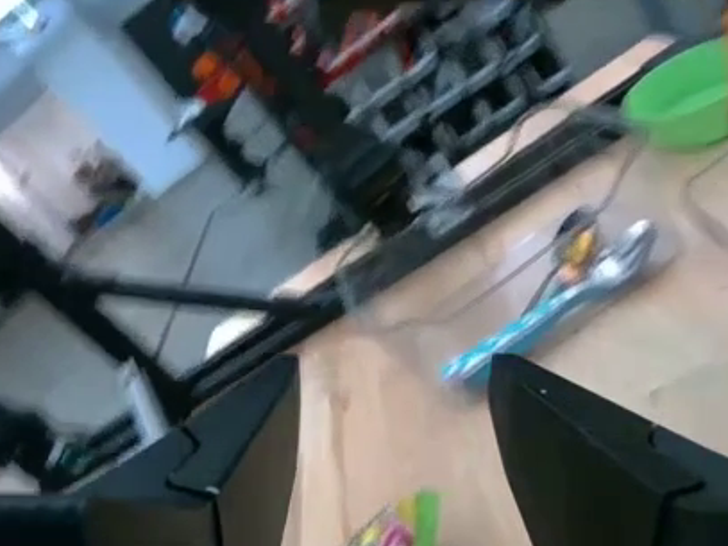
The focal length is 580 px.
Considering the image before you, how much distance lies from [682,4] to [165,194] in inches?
170.22

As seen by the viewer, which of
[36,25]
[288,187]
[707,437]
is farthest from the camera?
[36,25]

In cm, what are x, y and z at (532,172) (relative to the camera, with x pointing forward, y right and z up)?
(65.2, 18.5, 11.1)

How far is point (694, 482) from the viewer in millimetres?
62

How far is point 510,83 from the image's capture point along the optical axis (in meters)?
2.171

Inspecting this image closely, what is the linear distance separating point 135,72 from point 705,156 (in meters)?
5.187

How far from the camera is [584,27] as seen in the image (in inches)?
128.50

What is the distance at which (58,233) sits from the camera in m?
5.143

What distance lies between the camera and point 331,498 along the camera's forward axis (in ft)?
1.575

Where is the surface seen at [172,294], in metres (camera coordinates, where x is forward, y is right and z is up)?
(0.668, -0.225, -0.025)

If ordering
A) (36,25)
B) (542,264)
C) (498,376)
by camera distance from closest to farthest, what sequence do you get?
(498,376), (542,264), (36,25)

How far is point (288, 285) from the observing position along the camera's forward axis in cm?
85.8

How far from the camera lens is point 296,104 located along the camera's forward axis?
58.3cm

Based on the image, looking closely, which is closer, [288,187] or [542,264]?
[542,264]

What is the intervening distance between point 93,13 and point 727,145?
531.9 cm

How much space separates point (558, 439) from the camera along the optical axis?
0.264 feet

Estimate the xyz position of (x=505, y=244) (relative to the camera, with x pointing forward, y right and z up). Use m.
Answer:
(0.610, 0.146, 0.030)

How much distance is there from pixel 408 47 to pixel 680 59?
1666 millimetres

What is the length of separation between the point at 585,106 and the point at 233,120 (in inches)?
90.58

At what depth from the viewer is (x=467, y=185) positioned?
70.4 cm

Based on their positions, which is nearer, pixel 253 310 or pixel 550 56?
pixel 253 310

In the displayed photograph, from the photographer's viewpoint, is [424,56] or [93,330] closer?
[93,330]

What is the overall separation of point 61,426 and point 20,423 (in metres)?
0.078
